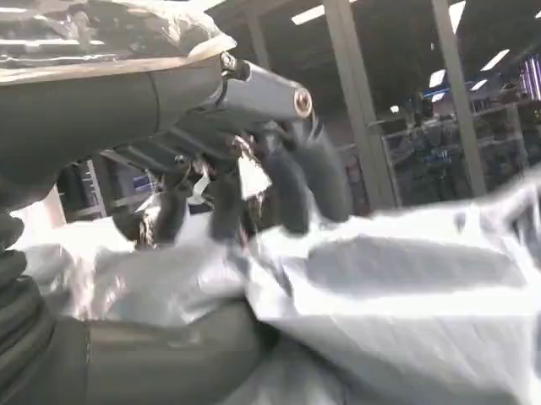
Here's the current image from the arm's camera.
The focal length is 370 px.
Relative to the camera, the point at (425, 105) sits at a depth of 2.82 m.
Relative to the camera, the point at (516, 37) sits at a depth of 2.55 m.
The photo places the point at (337, 84) at a depth of 2.97 m.
From where the picture was taken, the point at (470, 154) is about 2.75 m away.
